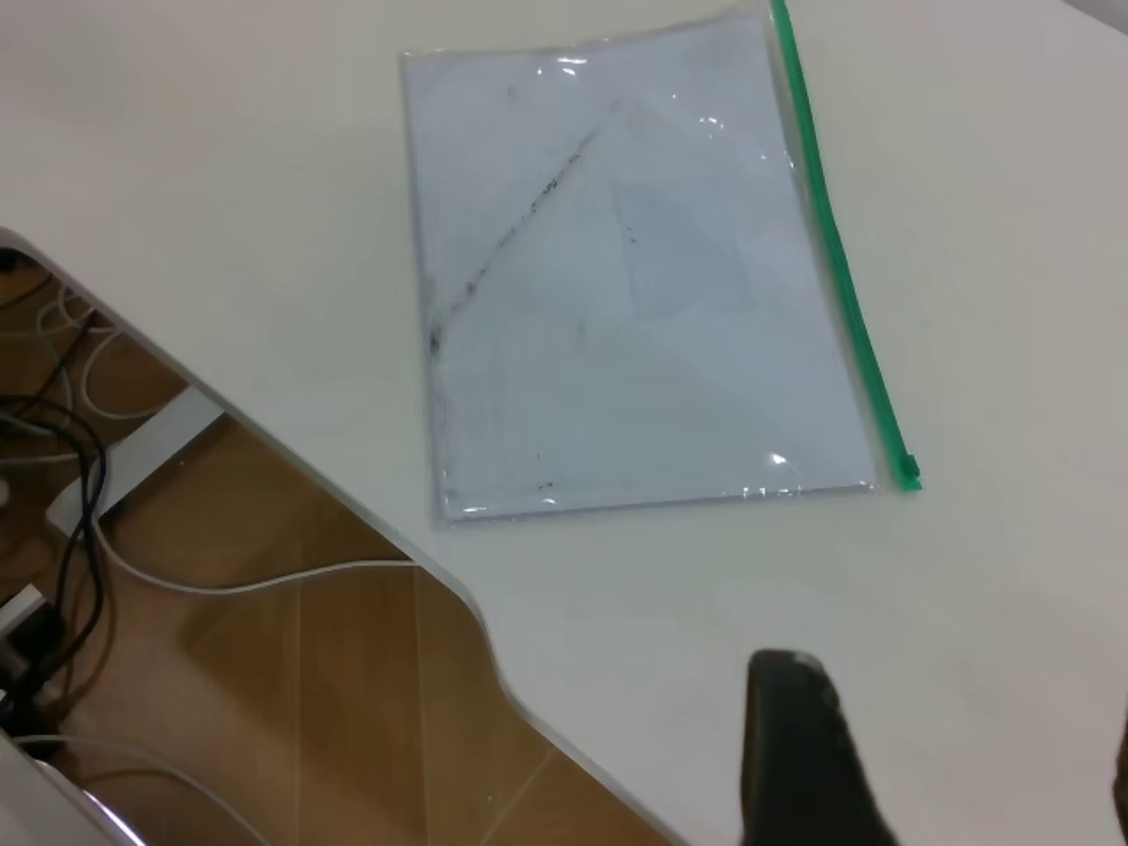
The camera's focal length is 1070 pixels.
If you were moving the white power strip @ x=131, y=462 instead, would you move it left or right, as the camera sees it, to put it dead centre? right
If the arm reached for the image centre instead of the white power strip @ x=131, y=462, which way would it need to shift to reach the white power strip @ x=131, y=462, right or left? left
